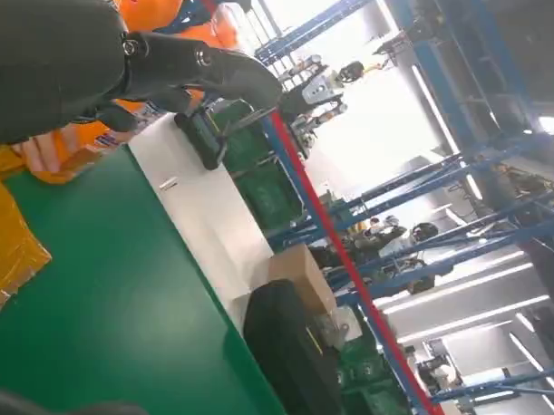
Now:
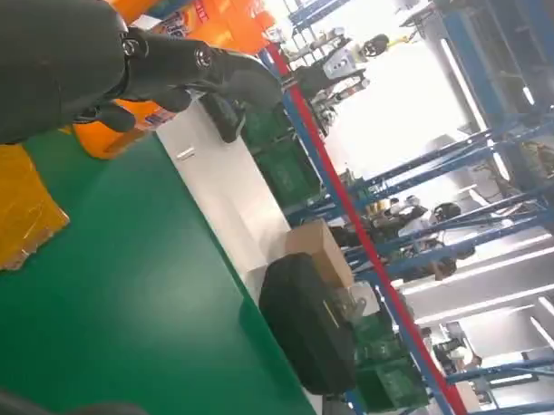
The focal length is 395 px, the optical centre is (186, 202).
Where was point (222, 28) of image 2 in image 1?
hidden
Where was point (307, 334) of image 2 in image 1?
[291, 362]
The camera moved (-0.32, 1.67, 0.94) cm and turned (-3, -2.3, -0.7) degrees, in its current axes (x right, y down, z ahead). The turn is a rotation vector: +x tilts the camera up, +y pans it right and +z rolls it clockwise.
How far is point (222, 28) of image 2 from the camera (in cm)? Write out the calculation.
Match in image 1: hidden, so can't triangulate
Depth ≈ 49.9 cm
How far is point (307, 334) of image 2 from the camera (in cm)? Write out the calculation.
Match in image 1: (291, 362)
Lens distortion: small
Corrected for the turn = (291, 362) rotated by (3, 2.3, 0.7) degrees = (304, 341)
Disparity in y = 341 - 334 = 7 px, too small to triangulate
Depth ≈ 76.7 cm
